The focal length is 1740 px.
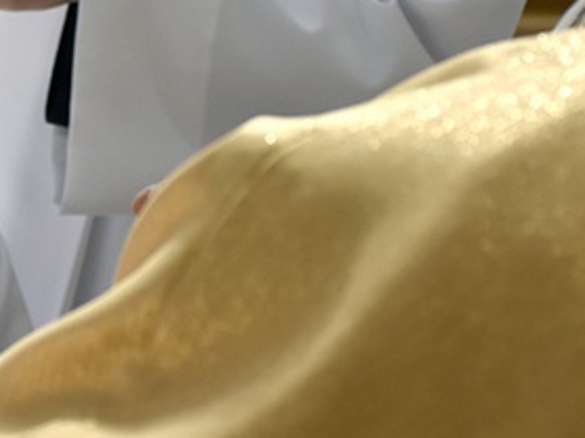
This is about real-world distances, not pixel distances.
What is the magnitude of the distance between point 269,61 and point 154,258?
1.16 m

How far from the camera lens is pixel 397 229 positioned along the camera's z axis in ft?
2.41

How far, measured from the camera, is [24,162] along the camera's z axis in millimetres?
2081

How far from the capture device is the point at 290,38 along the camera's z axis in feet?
6.22

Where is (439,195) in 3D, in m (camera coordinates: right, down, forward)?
(0.06, -0.01, 0.73)

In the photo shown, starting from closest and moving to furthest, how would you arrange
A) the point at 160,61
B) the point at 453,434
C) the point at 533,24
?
the point at 453,434, the point at 160,61, the point at 533,24

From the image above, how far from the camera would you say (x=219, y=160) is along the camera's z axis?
772mm

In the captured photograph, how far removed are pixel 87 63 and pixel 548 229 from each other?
4.02ft

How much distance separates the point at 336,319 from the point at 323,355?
0.02 m

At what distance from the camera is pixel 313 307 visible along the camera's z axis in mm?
746

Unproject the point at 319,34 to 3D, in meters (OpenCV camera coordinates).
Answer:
(0.03, -0.20, 1.89)

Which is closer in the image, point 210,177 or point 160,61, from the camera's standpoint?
point 210,177

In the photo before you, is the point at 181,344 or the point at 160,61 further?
the point at 160,61

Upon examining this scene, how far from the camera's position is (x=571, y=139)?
29.3 inches

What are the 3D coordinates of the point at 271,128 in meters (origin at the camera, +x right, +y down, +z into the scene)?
(-0.01, -0.04, 0.77)

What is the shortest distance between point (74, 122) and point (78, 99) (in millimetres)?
26

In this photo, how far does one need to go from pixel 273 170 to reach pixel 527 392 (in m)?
0.14

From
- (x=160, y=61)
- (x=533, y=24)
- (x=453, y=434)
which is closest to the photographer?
(x=453, y=434)

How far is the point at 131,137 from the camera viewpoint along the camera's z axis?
191cm

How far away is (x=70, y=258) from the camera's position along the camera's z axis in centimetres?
205

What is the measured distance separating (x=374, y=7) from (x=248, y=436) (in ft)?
4.04

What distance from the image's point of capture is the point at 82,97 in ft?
6.22
